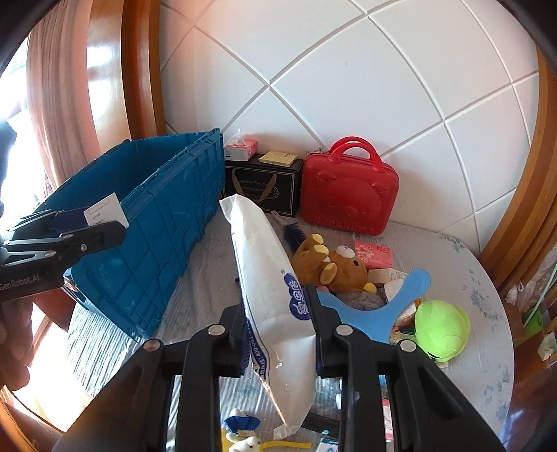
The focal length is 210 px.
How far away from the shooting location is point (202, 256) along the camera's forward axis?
1.964 feet

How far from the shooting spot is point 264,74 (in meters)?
0.555

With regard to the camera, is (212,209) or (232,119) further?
(232,119)

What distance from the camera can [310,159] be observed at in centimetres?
59.1

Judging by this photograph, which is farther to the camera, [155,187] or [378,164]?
[378,164]

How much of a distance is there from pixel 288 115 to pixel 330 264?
0.520 metres

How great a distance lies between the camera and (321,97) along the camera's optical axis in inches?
22.35

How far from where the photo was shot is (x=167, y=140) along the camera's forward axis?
607 mm

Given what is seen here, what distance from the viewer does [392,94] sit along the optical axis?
1.599ft

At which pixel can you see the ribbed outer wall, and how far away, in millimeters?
(164,222), 356 millimeters

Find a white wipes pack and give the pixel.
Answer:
[275, 295]

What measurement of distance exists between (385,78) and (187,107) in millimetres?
726

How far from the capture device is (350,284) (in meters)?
0.411

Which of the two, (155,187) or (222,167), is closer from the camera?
(155,187)

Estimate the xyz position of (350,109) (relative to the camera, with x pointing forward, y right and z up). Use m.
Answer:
(0.566, 0.231, 0.401)

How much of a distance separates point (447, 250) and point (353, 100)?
651 millimetres

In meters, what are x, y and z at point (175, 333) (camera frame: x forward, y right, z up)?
(0.413, -0.235, -0.226)

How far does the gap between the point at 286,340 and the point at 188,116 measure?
0.894 metres

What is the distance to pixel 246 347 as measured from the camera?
0.077 m
